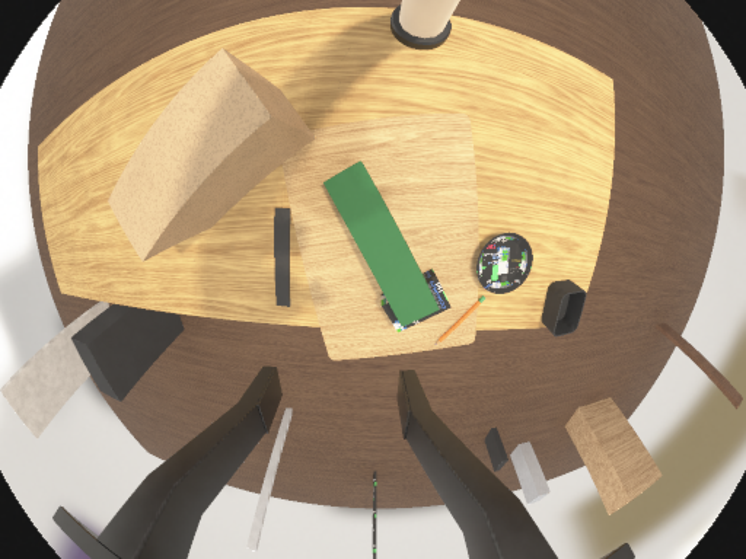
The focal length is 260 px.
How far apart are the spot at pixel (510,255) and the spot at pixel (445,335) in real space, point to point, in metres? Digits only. 0.185
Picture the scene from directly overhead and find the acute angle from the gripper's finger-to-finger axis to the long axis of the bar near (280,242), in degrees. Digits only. 85
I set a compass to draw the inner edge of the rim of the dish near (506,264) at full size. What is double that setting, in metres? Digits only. 0.106
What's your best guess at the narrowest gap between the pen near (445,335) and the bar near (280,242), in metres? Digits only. 0.275
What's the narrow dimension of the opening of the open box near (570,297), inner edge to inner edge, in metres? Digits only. 0.063
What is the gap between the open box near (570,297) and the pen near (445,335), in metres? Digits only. 0.141
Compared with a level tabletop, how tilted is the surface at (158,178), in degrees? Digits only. 0
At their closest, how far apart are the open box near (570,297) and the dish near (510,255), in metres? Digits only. 0.078
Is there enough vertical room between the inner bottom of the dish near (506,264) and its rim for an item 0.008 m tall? Yep.
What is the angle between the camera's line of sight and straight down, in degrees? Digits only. 24
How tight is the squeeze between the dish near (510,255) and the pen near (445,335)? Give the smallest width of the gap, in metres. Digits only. 0.020
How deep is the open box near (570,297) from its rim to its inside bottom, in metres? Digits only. 0.047
